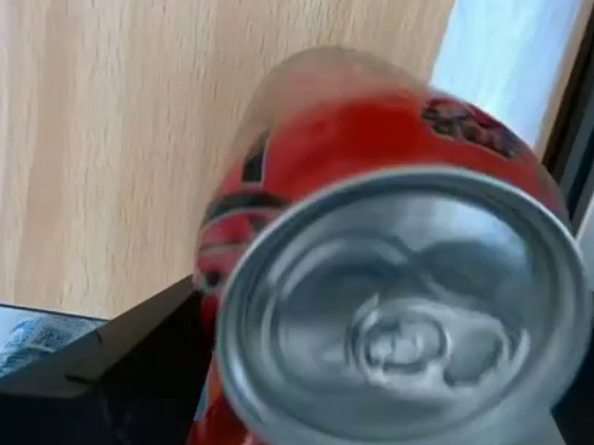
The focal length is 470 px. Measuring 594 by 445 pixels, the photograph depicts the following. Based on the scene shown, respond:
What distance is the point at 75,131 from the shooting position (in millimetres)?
170

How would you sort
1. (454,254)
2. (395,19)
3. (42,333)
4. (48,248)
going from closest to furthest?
(454,254), (395,19), (48,248), (42,333)

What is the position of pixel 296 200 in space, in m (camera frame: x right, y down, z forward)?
(0.000, -0.003, 0.063)

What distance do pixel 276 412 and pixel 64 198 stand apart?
143 millimetres

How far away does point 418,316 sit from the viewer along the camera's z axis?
67 millimetres

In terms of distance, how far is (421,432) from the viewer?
7.3 centimetres

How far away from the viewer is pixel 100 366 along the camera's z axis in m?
0.066

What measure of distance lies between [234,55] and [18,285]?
0.129 m

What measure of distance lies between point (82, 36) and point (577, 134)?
8.11 inches

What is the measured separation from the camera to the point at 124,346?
72 mm

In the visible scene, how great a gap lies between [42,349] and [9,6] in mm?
143

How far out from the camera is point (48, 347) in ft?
0.708

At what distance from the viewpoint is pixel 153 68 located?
6.36 inches

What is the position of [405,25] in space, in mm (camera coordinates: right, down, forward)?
(38, -68, 159)

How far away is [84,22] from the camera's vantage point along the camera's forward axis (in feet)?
0.510

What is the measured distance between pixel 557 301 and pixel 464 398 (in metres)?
0.020

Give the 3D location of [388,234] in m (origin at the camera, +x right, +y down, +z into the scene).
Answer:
(0.013, 0.002, 0.065)

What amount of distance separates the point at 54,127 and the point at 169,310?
11.6 cm

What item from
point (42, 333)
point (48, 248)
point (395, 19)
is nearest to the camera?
point (395, 19)

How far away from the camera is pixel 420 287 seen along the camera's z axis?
67mm

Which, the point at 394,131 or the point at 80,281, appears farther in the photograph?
the point at 80,281

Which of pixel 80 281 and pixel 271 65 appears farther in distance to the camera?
pixel 80 281

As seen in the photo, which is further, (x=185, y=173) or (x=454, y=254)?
(x=185, y=173)
